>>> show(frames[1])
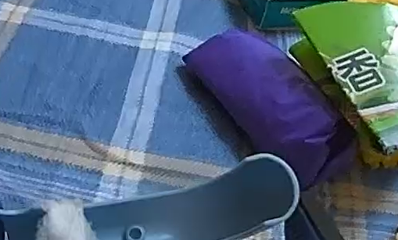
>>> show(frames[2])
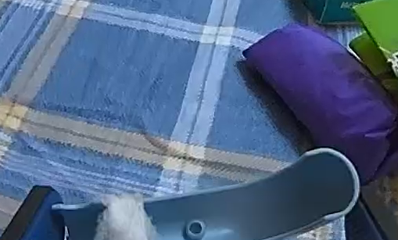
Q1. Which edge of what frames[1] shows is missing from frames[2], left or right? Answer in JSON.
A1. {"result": "right"}

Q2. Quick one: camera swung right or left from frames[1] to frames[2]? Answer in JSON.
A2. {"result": "left"}

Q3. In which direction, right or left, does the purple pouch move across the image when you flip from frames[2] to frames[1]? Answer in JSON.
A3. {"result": "left"}

